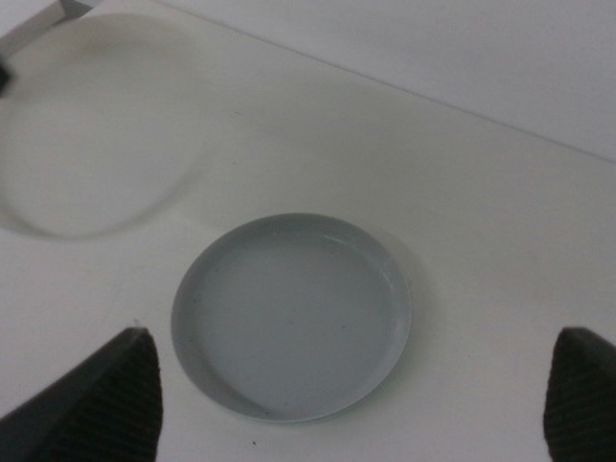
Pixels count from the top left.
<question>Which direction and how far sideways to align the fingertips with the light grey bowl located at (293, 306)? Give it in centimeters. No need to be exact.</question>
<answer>About 3 centimeters left, I think.</answer>
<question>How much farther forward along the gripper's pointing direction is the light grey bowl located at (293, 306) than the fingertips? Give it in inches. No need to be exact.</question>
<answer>14 inches.</answer>
